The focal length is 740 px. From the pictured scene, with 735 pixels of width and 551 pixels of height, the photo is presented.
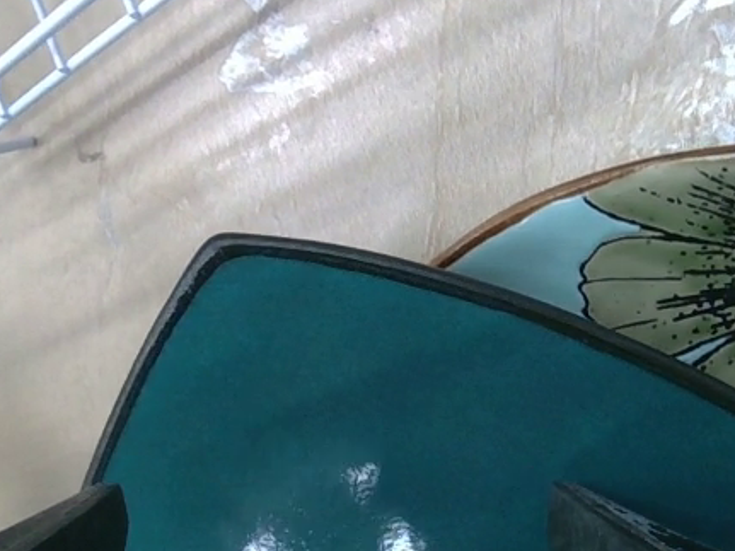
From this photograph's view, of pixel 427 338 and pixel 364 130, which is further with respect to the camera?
pixel 364 130

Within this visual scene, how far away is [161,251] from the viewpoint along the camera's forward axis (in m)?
0.23

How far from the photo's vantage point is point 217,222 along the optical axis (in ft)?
0.73

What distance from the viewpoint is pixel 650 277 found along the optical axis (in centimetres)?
15.2

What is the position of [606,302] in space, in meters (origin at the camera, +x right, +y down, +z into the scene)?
(0.050, 0.006, 0.158)

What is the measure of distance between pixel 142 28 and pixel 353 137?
0.08 meters

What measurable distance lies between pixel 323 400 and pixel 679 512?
7.2cm

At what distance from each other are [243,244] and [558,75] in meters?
0.08

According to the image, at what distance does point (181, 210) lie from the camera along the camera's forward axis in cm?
22.7

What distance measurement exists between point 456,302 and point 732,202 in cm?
5.4

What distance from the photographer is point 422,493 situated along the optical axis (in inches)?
5.96

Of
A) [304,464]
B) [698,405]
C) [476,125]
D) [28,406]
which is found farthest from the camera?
[28,406]

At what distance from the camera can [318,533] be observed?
159 mm

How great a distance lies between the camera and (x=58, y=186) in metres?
0.25

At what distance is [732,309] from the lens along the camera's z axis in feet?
0.48

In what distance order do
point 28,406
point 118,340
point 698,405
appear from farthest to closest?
1. point 28,406
2. point 118,340
3. point 698,405

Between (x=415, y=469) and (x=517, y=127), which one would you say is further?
(x=517, y=127)

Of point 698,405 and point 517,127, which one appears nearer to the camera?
point 698,405

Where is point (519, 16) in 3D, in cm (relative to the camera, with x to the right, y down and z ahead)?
(3.4, -5.8, 17.1)

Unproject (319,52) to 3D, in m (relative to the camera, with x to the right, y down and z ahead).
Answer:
(-0.013, -0.058, 0.196)

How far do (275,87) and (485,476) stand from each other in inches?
4.67

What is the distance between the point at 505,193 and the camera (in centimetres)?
17.7

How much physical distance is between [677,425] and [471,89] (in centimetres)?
8.9
